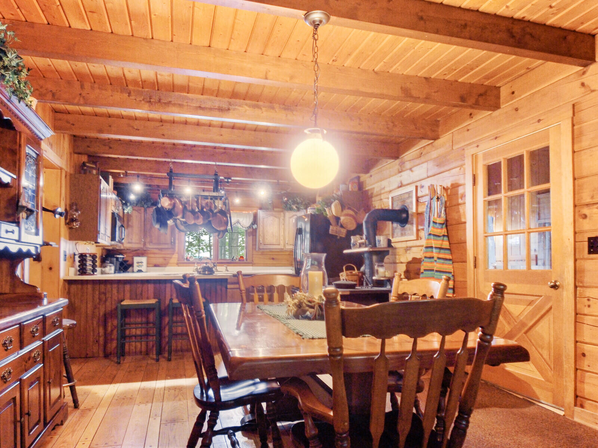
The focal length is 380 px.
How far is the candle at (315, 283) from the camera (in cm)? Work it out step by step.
Opposite edges: (316, 270), (316, 298)
Real size ≈ 16.1 cm
Size in pixels = 298 - 270 = 28 px
Depth = focal length · real size / size in pixels = 380 · 16.1 / 28 = 218.5 cm
